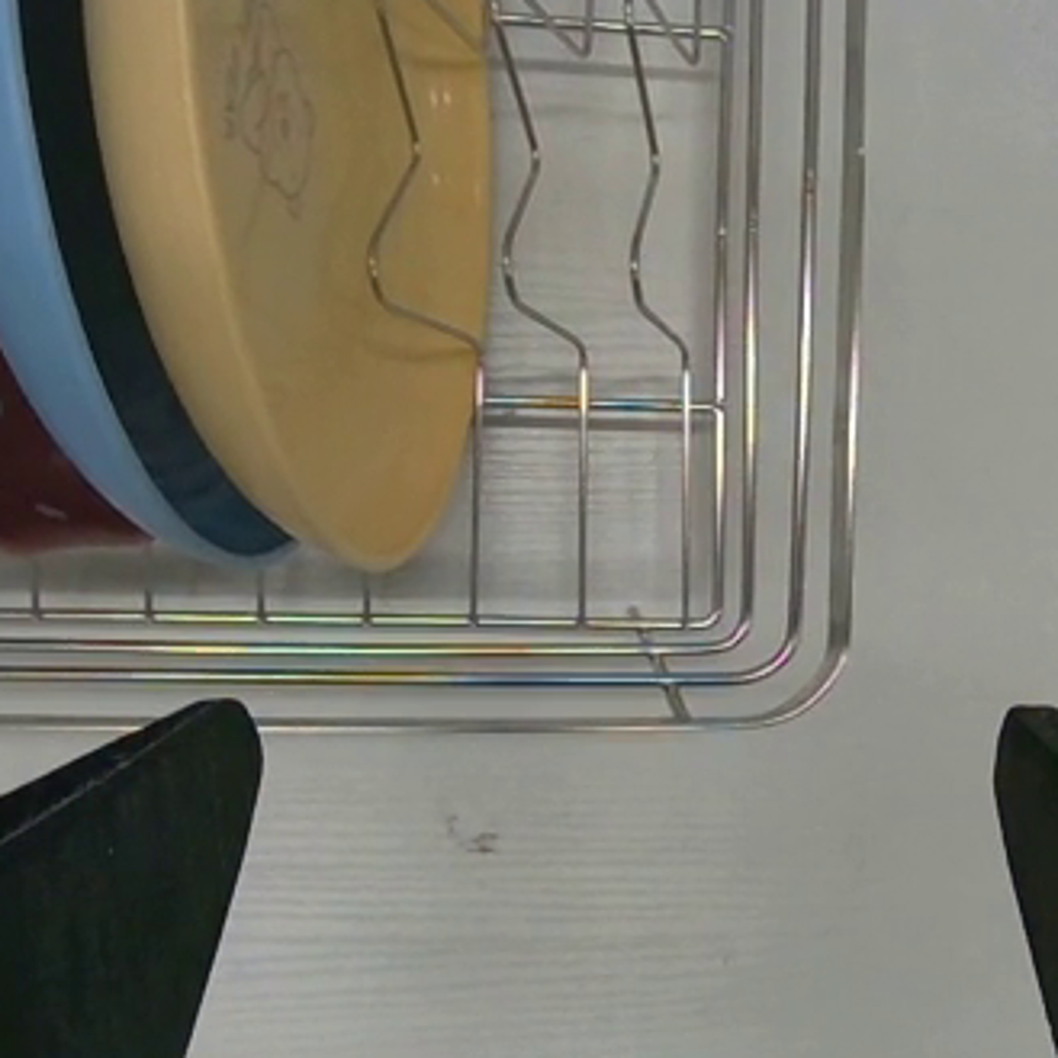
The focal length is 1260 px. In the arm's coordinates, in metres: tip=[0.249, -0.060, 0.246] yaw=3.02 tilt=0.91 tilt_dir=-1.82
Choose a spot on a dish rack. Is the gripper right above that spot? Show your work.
Dish rack: pixel (638, 561)
Spot straight below the gripper: (532, 654)
Error right in the image: about 0.032 m
Error up in the image: about 0.029 m
Image right, in the arm's axes = (cos(yaw), sin(yaw)) = (cos(3.02), sin(3.02)) = (-0.993, 0.121)
Image up, in the arm's axes = (-sin(yaw), cos(yaw)) = (-0.121, -0.993)
Move = error right * image right + error up * image up = 0.032 * (-0.993, 0.121) + 0.029 * (-0.121, -0.993) = (-0.035, -0.025) m
Goal = tip + move = (0.249, -0.060) + (-0.035, -0.025) = (0.214, -0.085) m
Length of the move = sqrt((-0.035)^2 + (-0.025)^2) = 0.043 m
Lined up (within 0.02 m)? 0.043 >= 0.02, so no
